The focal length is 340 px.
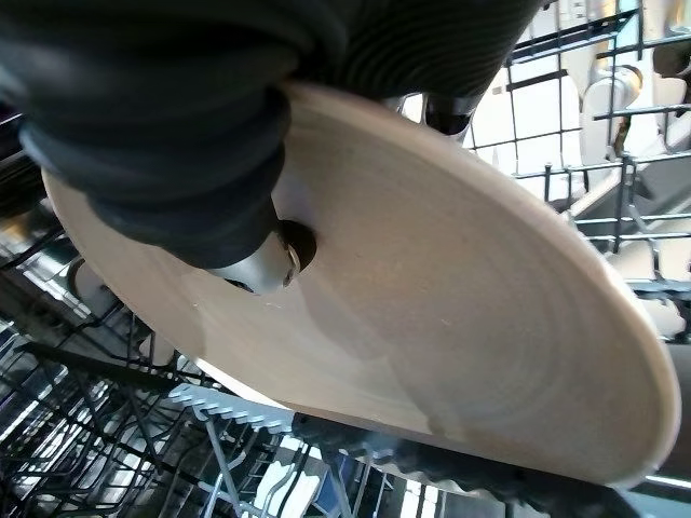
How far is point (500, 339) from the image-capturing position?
0.10m

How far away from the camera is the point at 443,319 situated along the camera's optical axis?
0.11m

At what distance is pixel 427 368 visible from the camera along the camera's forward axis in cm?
13.9

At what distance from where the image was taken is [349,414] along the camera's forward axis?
8.18 inches

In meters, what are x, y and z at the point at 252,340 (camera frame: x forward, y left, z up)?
(0.208, 0.046, -0.041)

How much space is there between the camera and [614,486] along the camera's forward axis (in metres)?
0.12

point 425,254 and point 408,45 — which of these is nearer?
point 408,45

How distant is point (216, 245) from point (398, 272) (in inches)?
2.31

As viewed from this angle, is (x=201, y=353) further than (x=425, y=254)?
Yes

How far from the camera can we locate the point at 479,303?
0.10 meters

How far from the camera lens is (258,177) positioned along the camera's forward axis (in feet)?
0.21

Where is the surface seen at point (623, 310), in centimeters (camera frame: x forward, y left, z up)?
(7.4, -6.4, -0.8)

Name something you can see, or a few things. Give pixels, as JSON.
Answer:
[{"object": "round beige plate", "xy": [455, 324]}, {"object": "black wire dishwasher rack", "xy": [97, 432]}]

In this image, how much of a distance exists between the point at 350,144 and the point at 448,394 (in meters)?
0.12

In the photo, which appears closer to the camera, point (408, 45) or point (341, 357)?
point (408, 45)

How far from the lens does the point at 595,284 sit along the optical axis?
73 millimetres

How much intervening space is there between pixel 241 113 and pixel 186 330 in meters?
0.19

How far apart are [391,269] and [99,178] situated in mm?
79
